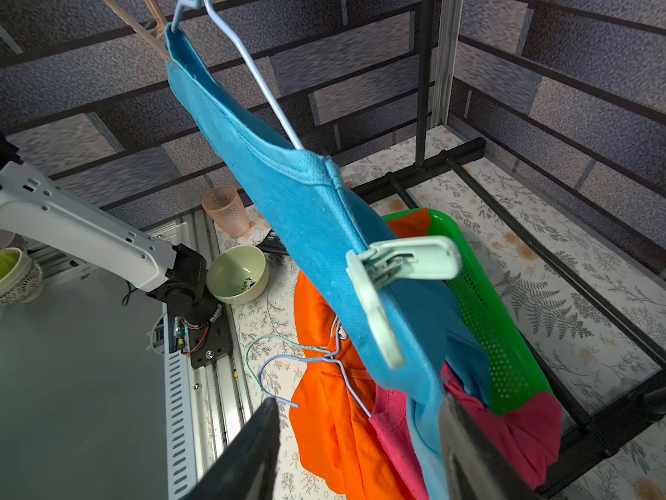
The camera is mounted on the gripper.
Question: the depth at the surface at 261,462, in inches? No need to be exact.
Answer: Approx. 3 in.

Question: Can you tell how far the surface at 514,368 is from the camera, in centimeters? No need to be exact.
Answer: Approx. 35 cm.

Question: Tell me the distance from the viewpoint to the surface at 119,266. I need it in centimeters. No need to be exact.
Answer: Approx. 41 cm.

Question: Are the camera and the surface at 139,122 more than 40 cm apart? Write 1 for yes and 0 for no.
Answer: 1

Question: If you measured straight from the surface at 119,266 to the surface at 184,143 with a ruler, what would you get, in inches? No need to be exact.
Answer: Approx. 14 in.

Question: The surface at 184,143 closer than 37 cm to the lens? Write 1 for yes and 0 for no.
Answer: 0

